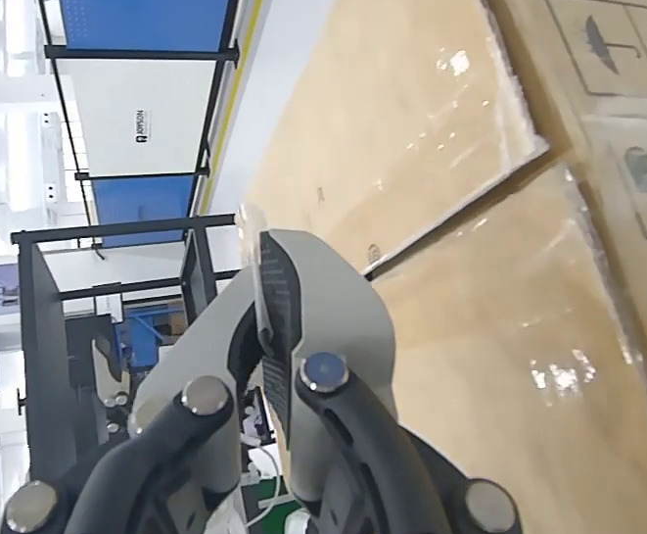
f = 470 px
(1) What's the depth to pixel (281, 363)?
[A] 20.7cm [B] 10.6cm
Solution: B
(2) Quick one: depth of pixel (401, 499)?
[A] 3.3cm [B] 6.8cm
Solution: B
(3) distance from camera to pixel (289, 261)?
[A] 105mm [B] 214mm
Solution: A
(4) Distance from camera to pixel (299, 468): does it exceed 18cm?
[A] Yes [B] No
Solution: B
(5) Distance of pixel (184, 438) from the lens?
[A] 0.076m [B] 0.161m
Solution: A
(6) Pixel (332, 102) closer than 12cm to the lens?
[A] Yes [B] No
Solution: B
